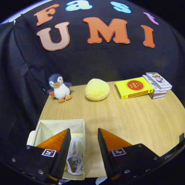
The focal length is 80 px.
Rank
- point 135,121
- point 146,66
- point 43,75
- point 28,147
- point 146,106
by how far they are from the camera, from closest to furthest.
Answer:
point 28,147 < point 135,121 < point 146,106 < point 146,66 < point 43,75

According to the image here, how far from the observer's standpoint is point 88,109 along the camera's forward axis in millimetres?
508

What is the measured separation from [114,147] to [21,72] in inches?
38.35

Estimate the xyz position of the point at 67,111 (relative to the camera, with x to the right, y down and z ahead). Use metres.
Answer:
(-0.157, 0.137, 0.505)

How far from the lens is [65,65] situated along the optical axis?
0.709 m

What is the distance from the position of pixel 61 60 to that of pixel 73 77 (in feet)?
0.748

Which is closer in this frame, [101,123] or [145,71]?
[101,123]

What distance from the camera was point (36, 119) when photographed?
2.795ft

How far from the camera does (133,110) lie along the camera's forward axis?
460 millimetres

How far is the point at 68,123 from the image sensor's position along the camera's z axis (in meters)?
0.266

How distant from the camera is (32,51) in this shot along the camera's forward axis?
578mm

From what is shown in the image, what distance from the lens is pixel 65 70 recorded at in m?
0.745

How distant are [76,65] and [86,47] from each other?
0.211 meters

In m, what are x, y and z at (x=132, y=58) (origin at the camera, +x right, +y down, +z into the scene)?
(0.355, -0.344, 0.626)

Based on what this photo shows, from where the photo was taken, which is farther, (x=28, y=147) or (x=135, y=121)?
(x=135, y=121)

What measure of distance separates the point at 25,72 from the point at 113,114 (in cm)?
92.1

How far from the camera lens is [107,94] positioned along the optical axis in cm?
52.1

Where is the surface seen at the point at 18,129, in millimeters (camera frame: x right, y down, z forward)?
(-729, 424, 520)

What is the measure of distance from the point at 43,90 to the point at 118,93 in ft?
2.749

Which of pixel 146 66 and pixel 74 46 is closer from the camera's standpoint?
pixel 74 46

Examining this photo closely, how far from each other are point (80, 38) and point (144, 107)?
2.373ft

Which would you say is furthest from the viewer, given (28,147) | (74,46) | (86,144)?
(74,46)

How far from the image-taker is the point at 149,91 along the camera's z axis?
50.2 centimetres
